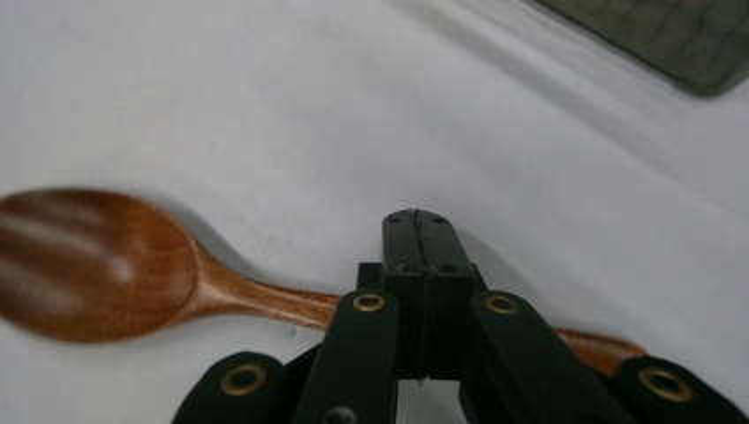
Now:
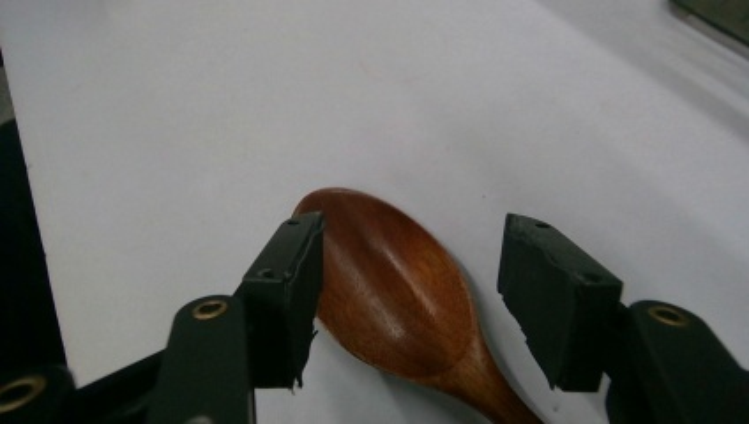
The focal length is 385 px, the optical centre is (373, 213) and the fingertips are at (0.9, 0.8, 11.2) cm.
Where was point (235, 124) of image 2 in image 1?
out of view
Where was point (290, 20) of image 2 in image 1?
out of view
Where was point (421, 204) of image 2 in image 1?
[147, 166]
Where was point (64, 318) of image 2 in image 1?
out of view
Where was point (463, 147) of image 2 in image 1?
[188, 97]
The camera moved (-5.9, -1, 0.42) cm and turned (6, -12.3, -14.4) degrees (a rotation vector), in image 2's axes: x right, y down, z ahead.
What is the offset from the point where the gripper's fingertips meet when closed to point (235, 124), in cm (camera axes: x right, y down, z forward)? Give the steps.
Same point in image 1: out of view, so can't triangulate
Depth by eye ~ 16.2 cm
Right of the camera = (x - centre x) * depth / focal length = (235 - 373) * 16.2 / 385 = -5.8 cm
Down from the camera = (y - centre y) * depth / focal length = (124 - 213) * 16.2 / 385 = -3.7 cm
From the fingertips = (right, down, depth) - fingertips = (-5.8, -3.7, 16.2) - (0.9, 0.8, 11.2) = (-6.7, -4.5, 5.0) cm
If I closed now, would that point be between the fingertips? no
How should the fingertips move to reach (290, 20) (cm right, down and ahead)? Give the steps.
Same point in image 1: out of view, so can't triangulate
Depth by eye ~ 18.6 cm
Right of the camera = (x - centre x) * depth / focal length = (290 - 373) * 18.6 / 385 = -4.0 cm
Down from the camera = (y - centre y) * depth / focal length = (20 - 213) * 18.6 / 385 = -9.3 cm
From the fingertips = (right, down, depth) - fingertips = (-4.0, -9.3, 18.6) - (0.9, 0.8, 11.2) = (-4.9, -10.1, 7.4) cm
If I closed now, would that point be between the fingertips? no
